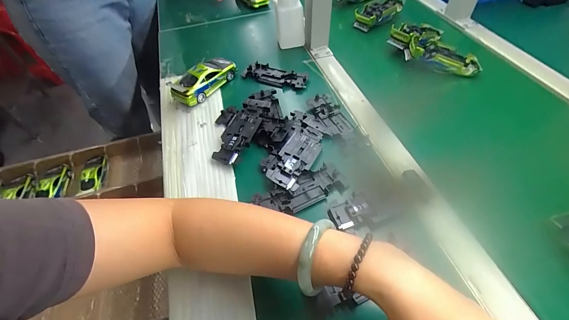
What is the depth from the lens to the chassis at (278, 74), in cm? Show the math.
Opposite edges: (244, 70), (306, 87)
Actual size across the view ≈ 12.1 cm
Apparent size = √((306 - 244)² + (87 - 70)²) = 64 px
Focal length ≈ 280 px
Depth = focal length × actual size / apparent size = 280 × 12.1 / 64 = 52.9 cm
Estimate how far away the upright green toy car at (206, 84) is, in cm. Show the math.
Opposite edges: (174, 99), (233, 62)
Actual size across the view ≈ 12.6 cm
Apparent size = √((233 - 174)² + (99 - 62)²) = 70 px
Depth = focal length × actual size / apparent size = 280 × 12.6 / 70 = 50.4 cm
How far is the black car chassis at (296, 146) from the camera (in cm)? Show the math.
Opposite edges: (314, 116), (275, 184)
Actual size across the view ≈ 11.3 cm
Apparent size = √((314 - 275)² + (184 - 116)²) = 78 px
Depth = focal length × actual size / apparent size = 280 × 11.3 / 78 = 40.6 cm
